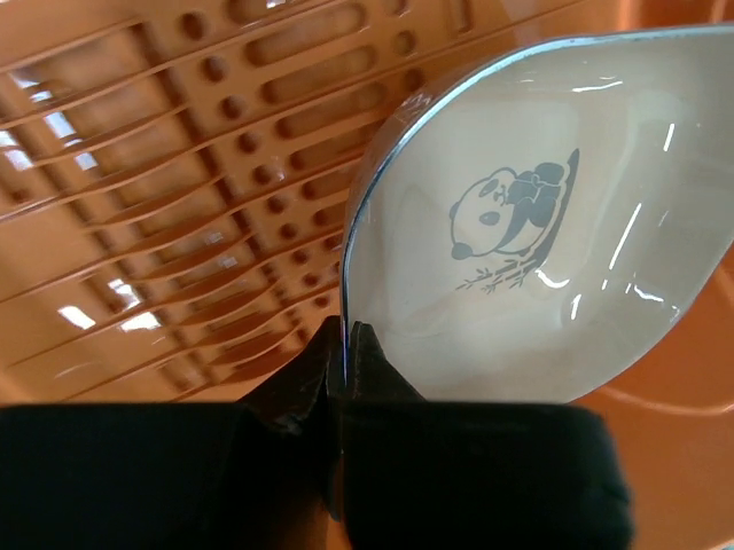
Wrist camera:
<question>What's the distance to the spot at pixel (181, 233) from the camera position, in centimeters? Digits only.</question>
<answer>20.6</answer>
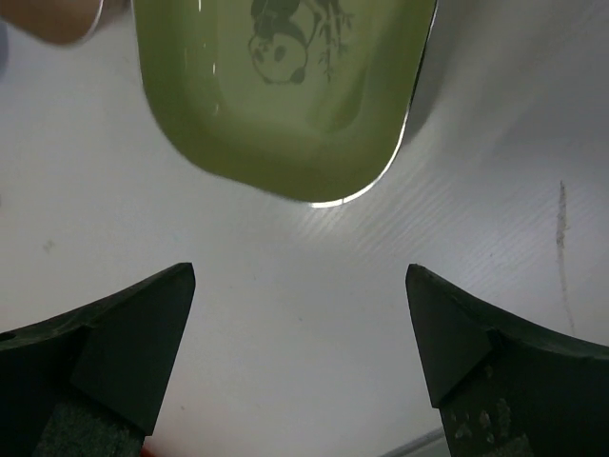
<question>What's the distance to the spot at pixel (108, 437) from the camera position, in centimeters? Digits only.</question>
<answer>8.9</answer>
